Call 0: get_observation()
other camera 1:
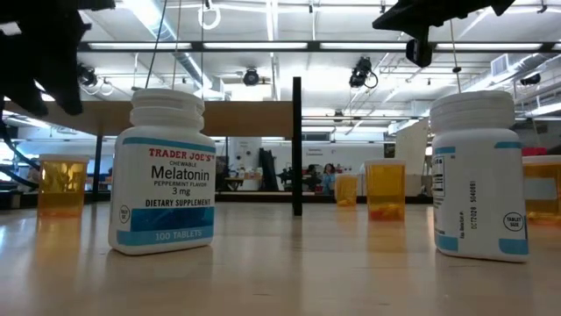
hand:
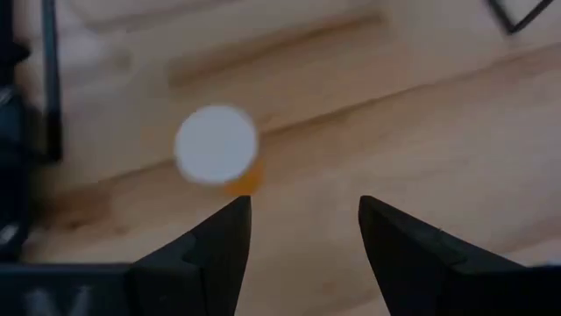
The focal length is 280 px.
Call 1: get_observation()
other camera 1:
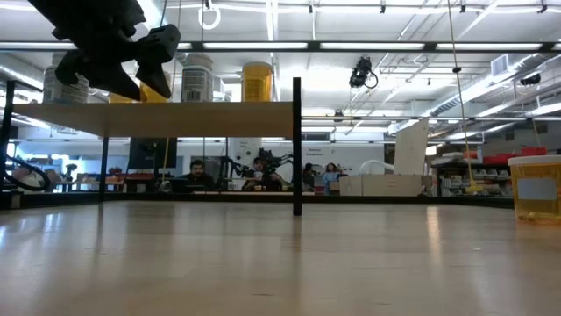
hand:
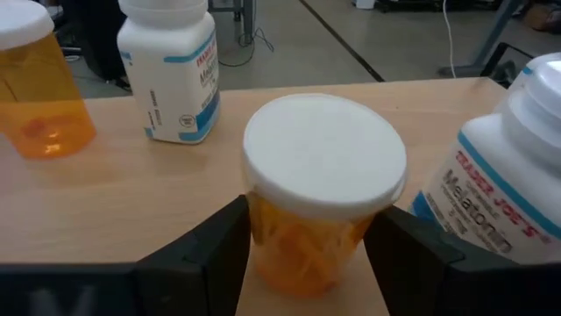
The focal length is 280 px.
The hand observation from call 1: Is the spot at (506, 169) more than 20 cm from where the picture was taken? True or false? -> false
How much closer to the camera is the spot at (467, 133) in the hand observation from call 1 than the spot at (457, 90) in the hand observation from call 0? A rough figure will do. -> 14 cm
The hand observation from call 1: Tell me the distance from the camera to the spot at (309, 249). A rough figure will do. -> 9 cm
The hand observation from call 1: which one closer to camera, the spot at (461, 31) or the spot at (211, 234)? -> the spot at (211, 234)
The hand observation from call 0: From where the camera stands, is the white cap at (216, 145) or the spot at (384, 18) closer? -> the white cap at (216, 145)
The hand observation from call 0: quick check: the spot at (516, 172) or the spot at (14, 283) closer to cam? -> the spot at (14, 283)
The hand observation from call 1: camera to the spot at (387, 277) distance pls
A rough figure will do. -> 8 cm
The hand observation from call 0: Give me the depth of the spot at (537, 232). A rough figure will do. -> 20 cm
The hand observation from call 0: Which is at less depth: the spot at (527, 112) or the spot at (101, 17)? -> the spot at (527, 112)
